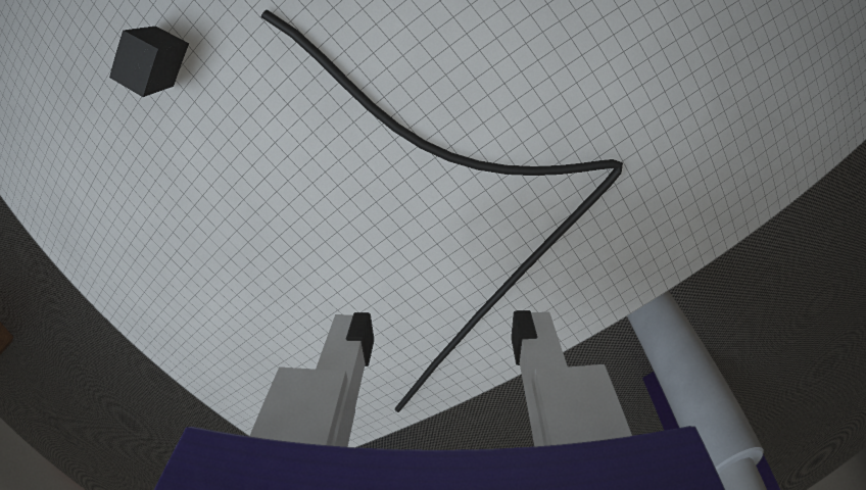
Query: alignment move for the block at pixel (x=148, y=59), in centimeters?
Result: Roughly 15.0 centimetres left and 11.2 centimetres up.
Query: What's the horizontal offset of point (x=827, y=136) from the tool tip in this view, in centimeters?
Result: Roughly 27.3 centimetres right for point (x=827, y=136).
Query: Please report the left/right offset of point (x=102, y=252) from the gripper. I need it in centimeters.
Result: It's 26.9 centimetres left.
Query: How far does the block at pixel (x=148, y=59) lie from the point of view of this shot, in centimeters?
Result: 16.3 centimetres from the camera.
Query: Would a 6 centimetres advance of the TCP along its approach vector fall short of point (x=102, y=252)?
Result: yes
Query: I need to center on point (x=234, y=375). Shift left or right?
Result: Going by the photo, left.
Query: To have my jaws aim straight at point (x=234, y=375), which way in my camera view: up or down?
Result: Looks like down.
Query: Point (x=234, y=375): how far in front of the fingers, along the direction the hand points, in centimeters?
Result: 9.5 centimetres.
